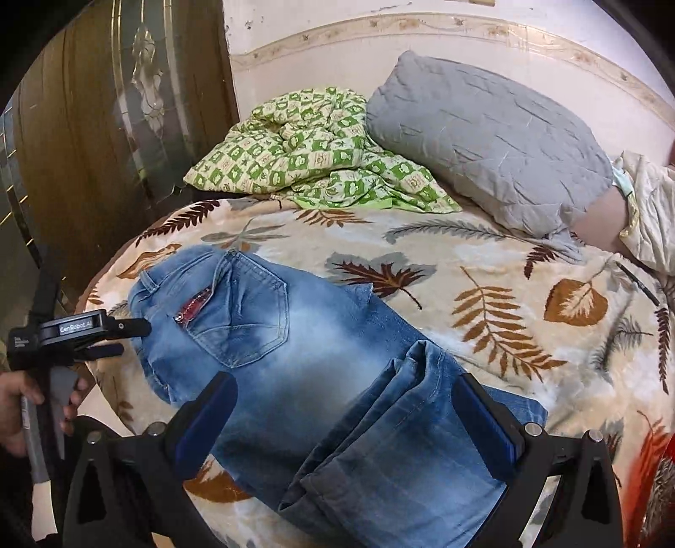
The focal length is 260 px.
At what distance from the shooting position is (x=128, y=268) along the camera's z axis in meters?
0.403

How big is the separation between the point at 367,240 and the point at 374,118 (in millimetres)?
350

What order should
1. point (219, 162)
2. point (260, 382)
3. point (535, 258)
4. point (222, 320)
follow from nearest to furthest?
point (260, 382)
point (222, 320)
point (535, 258)
point (219, 162)

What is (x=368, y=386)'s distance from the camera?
0.630 ft

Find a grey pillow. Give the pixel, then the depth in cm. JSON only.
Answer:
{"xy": [485, 139], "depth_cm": 37.1}

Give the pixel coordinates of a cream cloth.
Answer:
[650, 211]

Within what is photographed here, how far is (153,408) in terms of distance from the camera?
0.698ft

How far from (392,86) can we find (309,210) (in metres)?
0.425

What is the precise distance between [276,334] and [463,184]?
443 mm

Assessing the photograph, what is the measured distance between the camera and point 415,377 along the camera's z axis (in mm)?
181

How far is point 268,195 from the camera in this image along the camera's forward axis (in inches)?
21.86

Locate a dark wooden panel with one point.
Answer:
(106, 148)

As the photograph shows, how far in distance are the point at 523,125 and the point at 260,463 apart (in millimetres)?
656

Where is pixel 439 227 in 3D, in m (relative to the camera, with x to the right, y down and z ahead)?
(0.174, -0.123, 0.428)

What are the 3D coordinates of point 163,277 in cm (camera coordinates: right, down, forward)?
(-21.3, -2.3, 25.9)

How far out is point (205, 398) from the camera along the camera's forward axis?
0.082 metres

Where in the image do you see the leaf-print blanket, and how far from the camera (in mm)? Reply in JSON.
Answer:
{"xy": [506, 295], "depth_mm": 301}

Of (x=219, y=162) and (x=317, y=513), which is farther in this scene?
(x=219, y=162)

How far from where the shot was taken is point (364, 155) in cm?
52.2

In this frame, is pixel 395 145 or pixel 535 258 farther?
pixel 395 145

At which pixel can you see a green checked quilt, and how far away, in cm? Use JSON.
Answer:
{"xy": [312, 156], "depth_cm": 47.3}

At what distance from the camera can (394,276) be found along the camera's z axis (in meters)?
0.341
